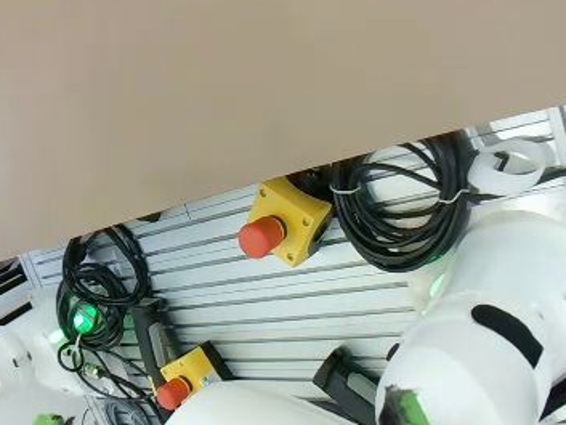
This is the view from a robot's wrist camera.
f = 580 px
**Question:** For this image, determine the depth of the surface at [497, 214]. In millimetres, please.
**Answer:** 512 mm.

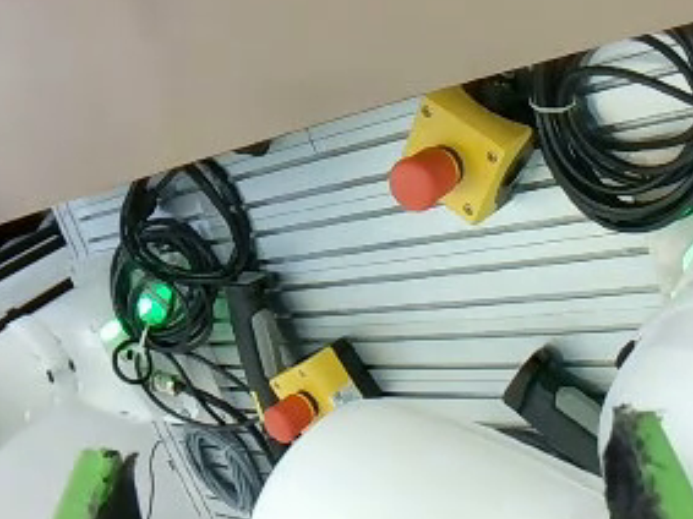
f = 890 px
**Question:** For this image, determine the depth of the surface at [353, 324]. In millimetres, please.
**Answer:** 849 mm.

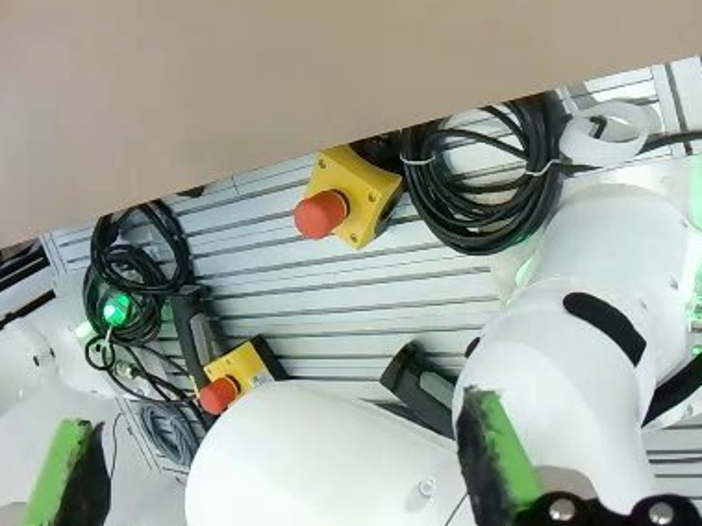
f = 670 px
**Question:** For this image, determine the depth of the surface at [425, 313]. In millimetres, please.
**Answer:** 691 mm.

